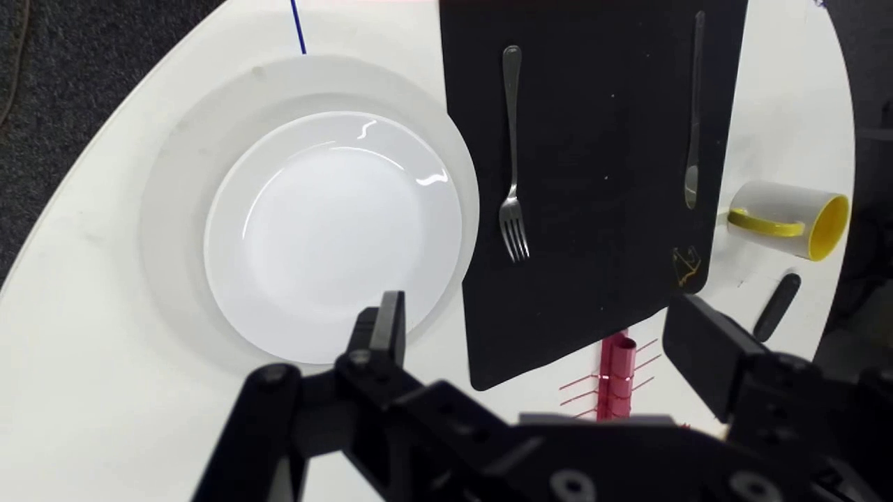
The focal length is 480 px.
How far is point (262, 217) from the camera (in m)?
0.327
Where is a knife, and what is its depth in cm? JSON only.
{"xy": [694, 118], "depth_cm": 52.0}
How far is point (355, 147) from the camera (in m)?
0.342
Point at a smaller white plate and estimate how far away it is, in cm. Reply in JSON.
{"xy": [333, 229], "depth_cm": 35.6}
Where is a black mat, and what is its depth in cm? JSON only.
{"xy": [601, 139], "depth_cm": 46.5}
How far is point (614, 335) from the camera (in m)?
0.574
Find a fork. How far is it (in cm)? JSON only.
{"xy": [513, 139], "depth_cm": 41.0}
